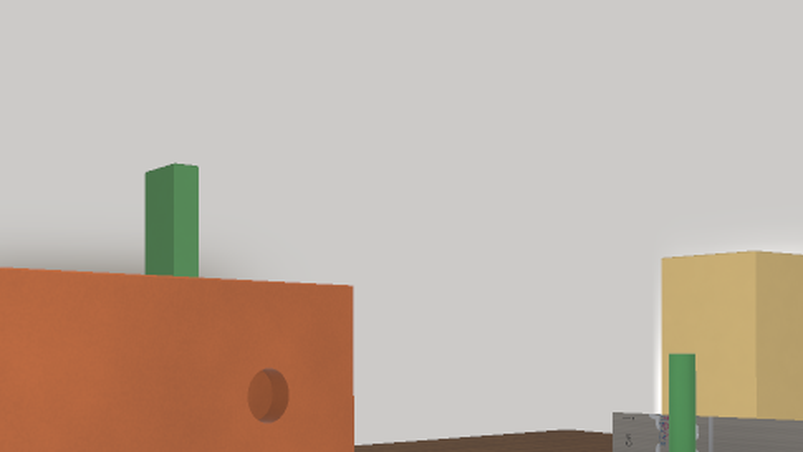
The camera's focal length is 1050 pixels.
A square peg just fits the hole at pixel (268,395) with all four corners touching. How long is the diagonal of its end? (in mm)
15 millimetres

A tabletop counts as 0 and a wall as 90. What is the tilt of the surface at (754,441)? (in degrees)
90°

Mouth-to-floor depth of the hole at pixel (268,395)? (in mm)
7 millimetres

